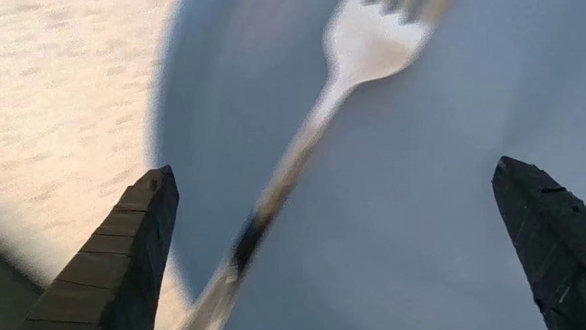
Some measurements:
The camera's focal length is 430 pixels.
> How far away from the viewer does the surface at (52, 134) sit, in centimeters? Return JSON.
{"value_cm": 17.0}
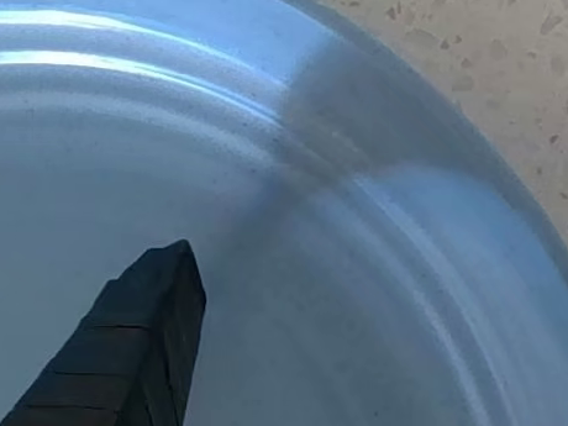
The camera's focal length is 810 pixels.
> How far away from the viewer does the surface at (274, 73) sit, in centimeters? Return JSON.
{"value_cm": 12.9}
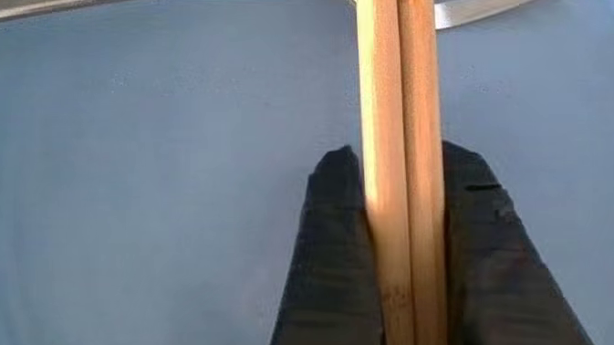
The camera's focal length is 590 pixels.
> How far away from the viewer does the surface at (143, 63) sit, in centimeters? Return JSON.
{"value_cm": 12.6}
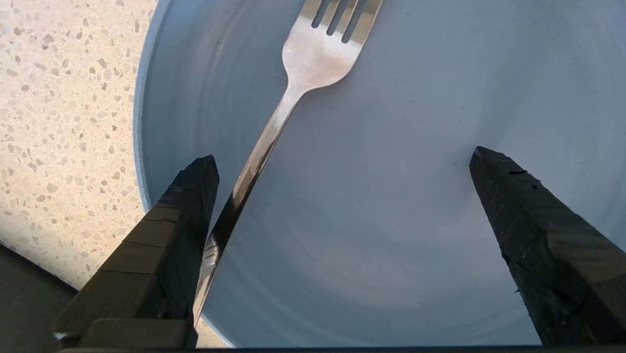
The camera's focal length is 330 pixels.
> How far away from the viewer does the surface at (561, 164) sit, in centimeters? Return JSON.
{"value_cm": 12.2}
